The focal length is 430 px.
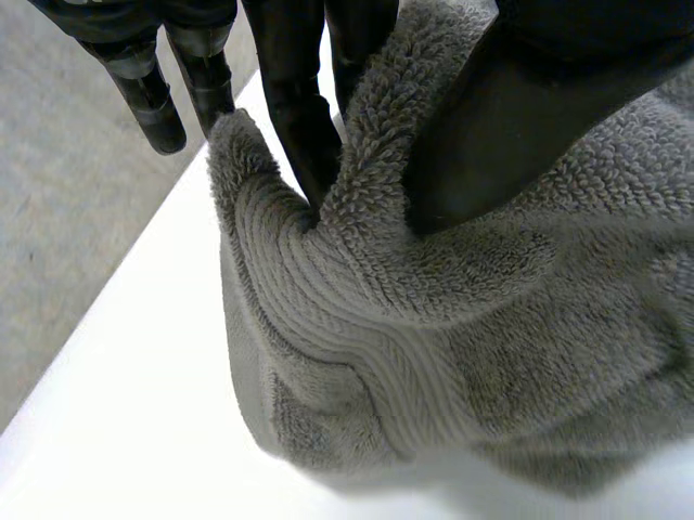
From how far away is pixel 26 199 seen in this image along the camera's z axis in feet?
1.851

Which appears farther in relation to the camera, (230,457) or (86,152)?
(86,152)

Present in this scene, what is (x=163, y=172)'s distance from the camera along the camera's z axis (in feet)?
2.227

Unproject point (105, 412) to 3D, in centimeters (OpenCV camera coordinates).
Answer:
(-24.3, 15.0, 42.4)

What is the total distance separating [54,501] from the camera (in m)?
0.396

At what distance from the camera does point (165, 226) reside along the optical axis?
61.1cm

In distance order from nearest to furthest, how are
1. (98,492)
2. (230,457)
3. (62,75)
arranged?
(230,457), (98,492), (62,75)

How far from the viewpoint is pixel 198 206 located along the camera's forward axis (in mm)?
571

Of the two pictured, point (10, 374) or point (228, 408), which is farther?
point (10, 374)

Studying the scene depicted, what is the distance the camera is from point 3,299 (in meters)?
0.562

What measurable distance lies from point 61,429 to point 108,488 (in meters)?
0.167

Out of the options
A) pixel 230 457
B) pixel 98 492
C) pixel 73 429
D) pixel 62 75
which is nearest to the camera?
pixel 230 457

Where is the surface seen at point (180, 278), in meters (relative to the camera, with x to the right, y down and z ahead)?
(-0.189, 0.017, 0.480)

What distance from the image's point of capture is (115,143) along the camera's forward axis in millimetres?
627

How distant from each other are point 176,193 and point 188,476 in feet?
1.569

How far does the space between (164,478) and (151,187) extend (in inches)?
19.18

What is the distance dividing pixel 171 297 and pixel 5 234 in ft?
0.922

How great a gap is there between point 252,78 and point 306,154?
699 millimetres

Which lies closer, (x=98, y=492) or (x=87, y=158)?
(x=98, y=492)

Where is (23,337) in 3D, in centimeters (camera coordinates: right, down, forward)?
(-44.8, 10.2, 58.1)

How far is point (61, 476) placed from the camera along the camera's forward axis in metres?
0.413

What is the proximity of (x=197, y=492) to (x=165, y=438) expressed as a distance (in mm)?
72

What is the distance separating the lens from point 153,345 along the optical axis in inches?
17.09
